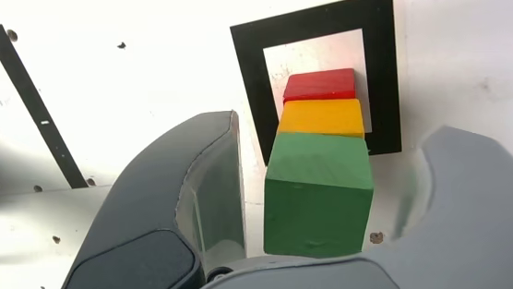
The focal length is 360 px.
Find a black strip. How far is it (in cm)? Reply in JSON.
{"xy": [1, 43], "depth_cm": 27.6}
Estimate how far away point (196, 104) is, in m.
0.264
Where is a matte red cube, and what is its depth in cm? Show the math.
Location: (325, 85)
Endpoints: (286, 86), (353, 83)
Size in pixels = √((353 - 286)² + (86 - 83)²) = 67 px
Actual size ≈ 3.9 cm
Distance from the camera = focal length × actual size / size in pixels = 360 × 3.9 / 67 = 21.0 cm
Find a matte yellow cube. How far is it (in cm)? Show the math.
Location: (338, 117)
Endpoints: (281, 118), (362, 118)
Size in pixels = 362 - 281 = 81 px
Actual size ≈ 3.9 cm
Distance from the camera = focal length × actual size / size in pixels = 360 × 3.9 / 81 = 17.3 cm
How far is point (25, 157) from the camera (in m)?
0.331
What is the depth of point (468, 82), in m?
0.216
